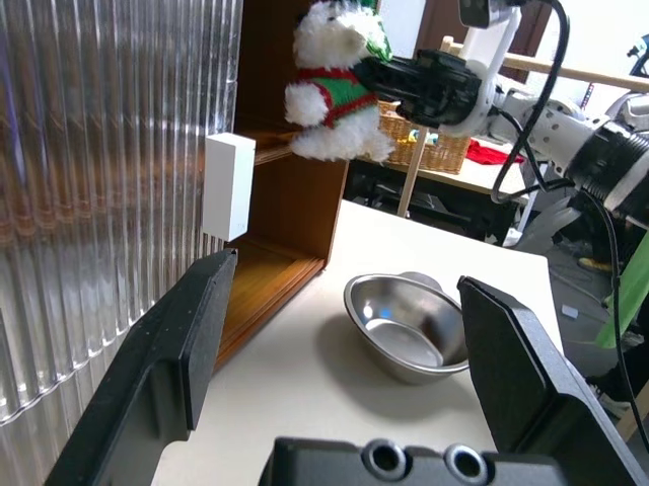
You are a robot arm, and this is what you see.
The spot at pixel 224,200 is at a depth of 0.21 metres.
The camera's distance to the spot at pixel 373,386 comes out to 0.33 metres.
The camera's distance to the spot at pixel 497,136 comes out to 0.35 metres.
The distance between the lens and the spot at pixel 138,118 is 0.16 metres.
